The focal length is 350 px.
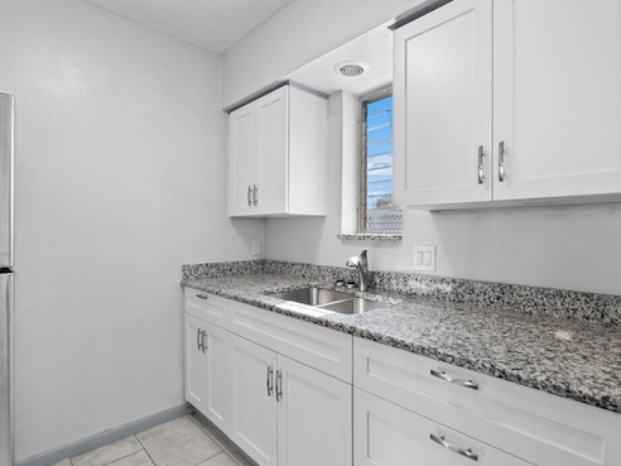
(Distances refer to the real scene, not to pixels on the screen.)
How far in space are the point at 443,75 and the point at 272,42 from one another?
51.2 inches

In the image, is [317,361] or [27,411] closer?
[317,361]

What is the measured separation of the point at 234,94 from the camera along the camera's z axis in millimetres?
2569

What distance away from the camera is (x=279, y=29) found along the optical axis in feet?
7.11

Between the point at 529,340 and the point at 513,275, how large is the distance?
463 millimetres

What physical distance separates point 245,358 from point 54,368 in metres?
1.10

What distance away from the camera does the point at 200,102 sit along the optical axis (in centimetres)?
261

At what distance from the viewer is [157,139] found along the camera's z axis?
2.42 meters

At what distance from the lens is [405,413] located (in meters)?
1.07

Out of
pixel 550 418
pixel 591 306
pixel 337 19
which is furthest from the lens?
pixel 337 19

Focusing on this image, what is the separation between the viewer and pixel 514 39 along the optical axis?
1135 millimetres

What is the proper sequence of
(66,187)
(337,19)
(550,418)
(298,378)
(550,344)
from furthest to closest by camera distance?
(66,187) → (337,19) → (298,378) → (550,344) → (550,418)

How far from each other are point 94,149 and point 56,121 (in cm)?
21

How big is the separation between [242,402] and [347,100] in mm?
1883

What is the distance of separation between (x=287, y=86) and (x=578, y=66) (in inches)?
60.5

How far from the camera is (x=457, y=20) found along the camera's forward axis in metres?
1.29

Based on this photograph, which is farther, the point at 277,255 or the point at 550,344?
the point at 277,255

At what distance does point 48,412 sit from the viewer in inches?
80.1

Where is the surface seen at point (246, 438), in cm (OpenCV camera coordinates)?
(-32, 106, 182)

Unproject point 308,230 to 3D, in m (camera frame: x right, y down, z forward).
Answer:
(0.00, -0.02, 2.49)

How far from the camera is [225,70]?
270 centimetres

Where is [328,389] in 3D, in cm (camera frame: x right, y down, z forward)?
(8, 60, 134)

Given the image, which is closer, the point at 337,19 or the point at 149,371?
the point at 337,19
